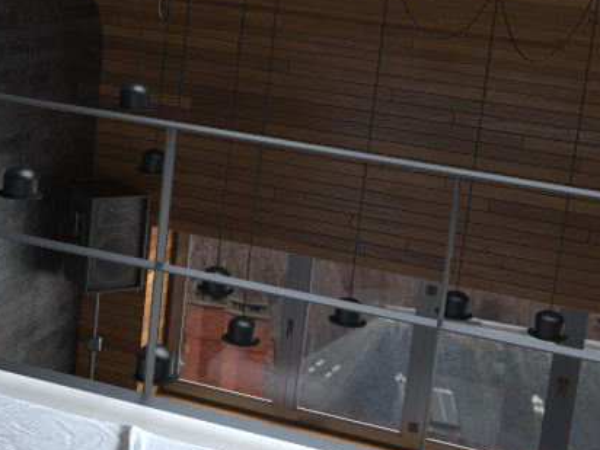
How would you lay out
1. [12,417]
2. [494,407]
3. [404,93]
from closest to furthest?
[12,417], [404,93], [494,407]

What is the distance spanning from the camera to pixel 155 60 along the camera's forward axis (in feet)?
29.5

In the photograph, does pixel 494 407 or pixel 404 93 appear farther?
pixel 494 407

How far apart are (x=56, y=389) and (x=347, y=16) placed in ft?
14.7

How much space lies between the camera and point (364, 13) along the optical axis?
26.4ft

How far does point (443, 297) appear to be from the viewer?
399cm

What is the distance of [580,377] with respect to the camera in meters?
9.13

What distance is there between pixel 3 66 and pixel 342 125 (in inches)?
91.9

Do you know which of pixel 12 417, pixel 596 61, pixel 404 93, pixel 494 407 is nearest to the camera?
pixel 12 417

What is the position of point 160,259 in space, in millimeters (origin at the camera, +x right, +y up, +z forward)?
(-458, -115, 4255)

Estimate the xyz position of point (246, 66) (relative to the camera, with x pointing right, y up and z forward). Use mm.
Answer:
(-362, 1085, 8801)

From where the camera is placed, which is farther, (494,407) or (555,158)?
(494,407)

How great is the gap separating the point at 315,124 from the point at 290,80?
340 millimetres

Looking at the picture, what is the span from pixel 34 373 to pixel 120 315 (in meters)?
5.15

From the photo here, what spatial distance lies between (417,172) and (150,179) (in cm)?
191

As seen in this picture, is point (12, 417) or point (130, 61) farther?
point (130, 61)

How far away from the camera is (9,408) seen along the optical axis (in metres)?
2.54

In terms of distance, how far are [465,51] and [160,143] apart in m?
2.27

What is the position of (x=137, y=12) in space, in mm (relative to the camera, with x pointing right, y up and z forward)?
(-1116, 1464, 8778)

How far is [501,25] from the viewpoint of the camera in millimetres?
7734

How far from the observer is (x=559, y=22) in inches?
294

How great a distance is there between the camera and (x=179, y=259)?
975 cm

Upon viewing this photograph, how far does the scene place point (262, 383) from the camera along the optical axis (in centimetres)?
980
